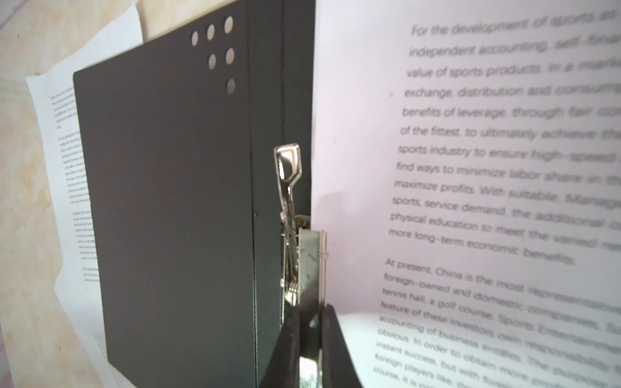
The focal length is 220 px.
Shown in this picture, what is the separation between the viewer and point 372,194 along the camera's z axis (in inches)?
4.14

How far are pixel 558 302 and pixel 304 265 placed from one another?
102 mm

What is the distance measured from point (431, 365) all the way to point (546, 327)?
5.0 centimetres

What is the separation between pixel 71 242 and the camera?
265mm

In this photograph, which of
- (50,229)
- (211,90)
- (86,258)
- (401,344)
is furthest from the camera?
(50,229)

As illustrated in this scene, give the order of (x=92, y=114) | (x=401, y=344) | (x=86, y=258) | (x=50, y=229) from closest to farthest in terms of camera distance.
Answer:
(x=401, y=344) < (x=92, y=114) < (x=86, y=258) < (x=50, y=229)

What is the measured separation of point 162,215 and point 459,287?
20.6cm

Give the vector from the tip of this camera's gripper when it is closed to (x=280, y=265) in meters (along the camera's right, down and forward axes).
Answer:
(-0.017, -0.009, 0.041)

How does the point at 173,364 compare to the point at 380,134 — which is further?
the point at 173,364

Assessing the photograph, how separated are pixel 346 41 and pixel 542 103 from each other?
0.261 feet

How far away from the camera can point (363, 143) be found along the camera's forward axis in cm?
10.3

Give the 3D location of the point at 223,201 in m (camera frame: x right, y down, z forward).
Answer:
(-0.058, 0.005, 0.148)

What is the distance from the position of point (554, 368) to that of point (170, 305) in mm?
243

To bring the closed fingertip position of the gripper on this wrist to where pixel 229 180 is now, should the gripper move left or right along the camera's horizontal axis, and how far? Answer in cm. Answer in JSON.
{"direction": "left", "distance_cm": 5.1}

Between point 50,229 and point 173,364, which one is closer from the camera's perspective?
point 173,364

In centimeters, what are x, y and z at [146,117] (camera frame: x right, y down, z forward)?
(-13.3, -5.9, 17.8)

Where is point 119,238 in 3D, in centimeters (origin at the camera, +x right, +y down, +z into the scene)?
(-18.8, 4.0, 21.6)

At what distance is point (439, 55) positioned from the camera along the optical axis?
8.6 centimetres

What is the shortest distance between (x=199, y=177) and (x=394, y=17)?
0.143 meters

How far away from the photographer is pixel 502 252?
9.0 cm

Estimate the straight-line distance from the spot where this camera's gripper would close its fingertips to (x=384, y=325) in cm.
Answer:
5.0

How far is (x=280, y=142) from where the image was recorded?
0.122 meters

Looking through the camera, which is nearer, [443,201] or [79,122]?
[443,201]

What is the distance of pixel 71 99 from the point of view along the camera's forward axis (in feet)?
0.766

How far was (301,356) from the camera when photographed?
0.084 meters

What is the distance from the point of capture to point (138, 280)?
20.6 cm

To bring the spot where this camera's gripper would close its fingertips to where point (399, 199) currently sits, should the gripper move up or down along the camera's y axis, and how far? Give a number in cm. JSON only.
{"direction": "up", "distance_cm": 4.8}
